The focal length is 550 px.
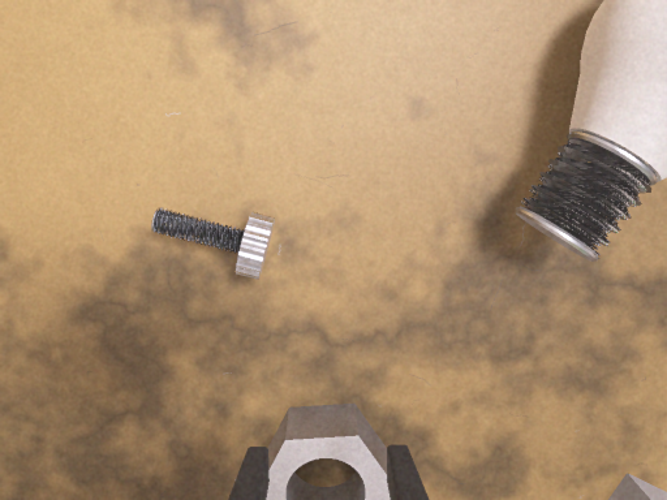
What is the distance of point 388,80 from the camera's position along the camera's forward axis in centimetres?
16.3

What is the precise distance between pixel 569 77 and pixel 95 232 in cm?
15.3

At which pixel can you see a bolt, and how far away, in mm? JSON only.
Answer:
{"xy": [222, 236], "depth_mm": 160}

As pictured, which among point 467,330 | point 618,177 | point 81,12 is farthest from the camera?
point 467,330

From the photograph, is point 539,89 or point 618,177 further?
point 539,89

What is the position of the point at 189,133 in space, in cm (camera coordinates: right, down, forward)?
(-4.3, -3.5, 16.6)

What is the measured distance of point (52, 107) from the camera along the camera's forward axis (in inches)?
6.43

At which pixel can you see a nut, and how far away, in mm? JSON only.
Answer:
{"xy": [327, 440], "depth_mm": 166}

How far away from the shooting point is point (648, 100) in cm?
12.6

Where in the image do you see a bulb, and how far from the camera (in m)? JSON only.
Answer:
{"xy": [609, 130], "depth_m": 0.133}

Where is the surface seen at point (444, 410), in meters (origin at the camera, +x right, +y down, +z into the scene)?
(0.038, 0.055, 0.187)

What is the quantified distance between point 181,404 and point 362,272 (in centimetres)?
7.6

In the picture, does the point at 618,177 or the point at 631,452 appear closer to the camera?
the point at 618,177

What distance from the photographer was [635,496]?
0.608ft

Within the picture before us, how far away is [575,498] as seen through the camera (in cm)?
19.5

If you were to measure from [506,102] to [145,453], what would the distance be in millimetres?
165

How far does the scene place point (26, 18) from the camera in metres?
0.16

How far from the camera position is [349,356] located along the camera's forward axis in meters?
0.18

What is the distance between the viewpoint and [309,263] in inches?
6.89

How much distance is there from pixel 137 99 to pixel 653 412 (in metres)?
0.20
